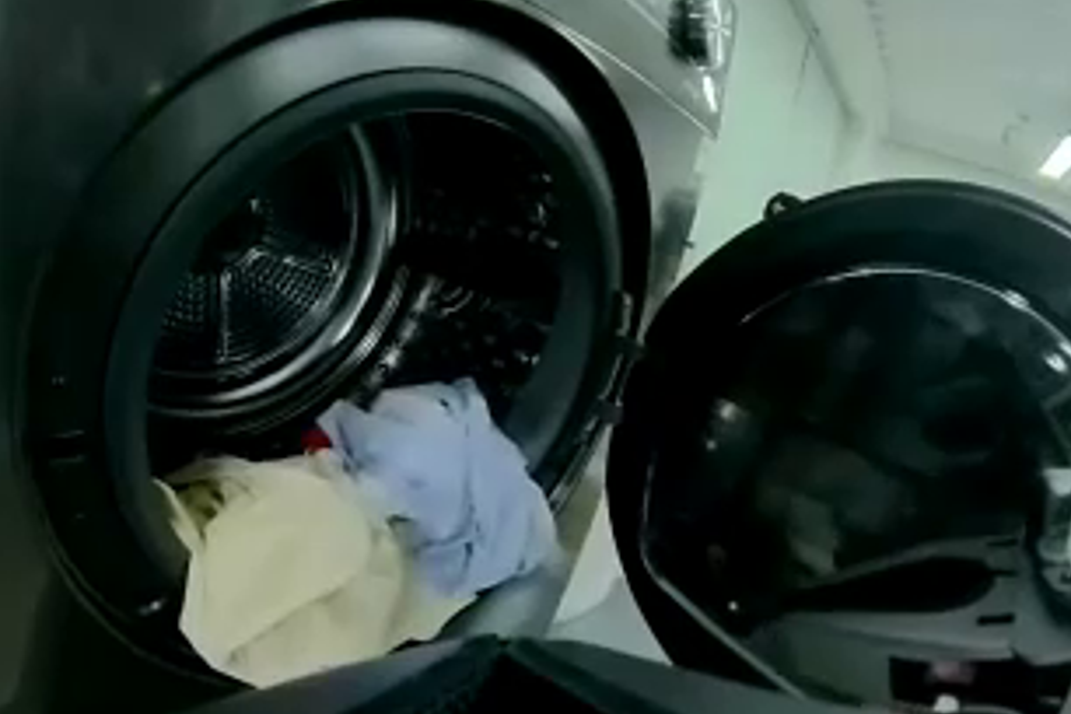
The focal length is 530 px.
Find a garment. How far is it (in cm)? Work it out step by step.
Location: (432, 453)
Endpoints: (387, 392), (509, 575)
Span in the image = √((509 − 387)² + (575 − 392)²) = 220 px
Actual span ≈ 17.6 cm
Distance = focal length × actual span / span in the image = 530 × 17.6 / 220 = 42.4 cm
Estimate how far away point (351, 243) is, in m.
0.771
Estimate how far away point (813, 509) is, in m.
0.351
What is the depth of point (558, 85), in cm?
30.1
